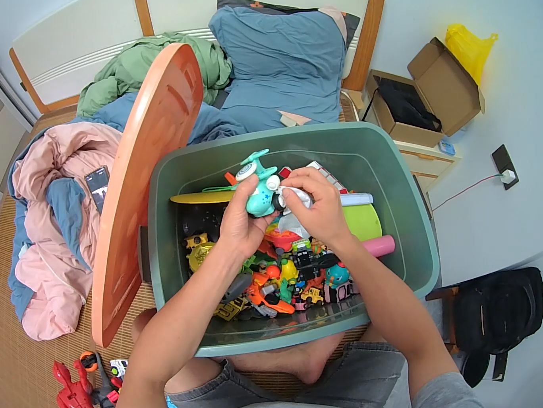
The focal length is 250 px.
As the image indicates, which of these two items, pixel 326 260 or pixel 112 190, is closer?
pixel 112 190

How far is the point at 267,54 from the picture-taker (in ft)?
2.151

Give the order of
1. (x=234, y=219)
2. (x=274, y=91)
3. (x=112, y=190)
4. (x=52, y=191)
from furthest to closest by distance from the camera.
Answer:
(x=274, y=91), (x=52, y=191), (x=234, y=219), (x=112, y=190)

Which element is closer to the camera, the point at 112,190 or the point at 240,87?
the point at 112,190

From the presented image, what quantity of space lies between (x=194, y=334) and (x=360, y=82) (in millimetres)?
960

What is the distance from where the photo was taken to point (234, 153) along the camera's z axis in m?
0.549

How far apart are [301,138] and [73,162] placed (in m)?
0.623

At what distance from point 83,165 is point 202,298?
0.525 meters

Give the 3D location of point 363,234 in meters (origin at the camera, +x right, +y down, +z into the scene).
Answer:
(0.217, 0.069, 0.546)

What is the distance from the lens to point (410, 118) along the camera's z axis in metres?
0.725

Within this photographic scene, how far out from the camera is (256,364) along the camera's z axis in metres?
0.493

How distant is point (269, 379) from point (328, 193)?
512 millimetres

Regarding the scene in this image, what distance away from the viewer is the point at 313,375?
0.476 meters

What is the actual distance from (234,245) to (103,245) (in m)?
0.177

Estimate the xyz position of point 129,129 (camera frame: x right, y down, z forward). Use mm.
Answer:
(-157, -85, 231)

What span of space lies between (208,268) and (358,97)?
849mm

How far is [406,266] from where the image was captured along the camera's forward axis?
0.449 metres

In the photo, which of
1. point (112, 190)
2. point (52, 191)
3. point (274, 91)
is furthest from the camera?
point (274, 91)

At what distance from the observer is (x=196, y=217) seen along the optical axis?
467mm

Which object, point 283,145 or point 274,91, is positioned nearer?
point 283,145

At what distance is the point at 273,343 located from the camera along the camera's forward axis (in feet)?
1.078

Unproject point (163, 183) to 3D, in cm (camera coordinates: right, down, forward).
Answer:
(-20.5, -4.1, 43.6)

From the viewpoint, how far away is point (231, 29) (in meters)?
0.609
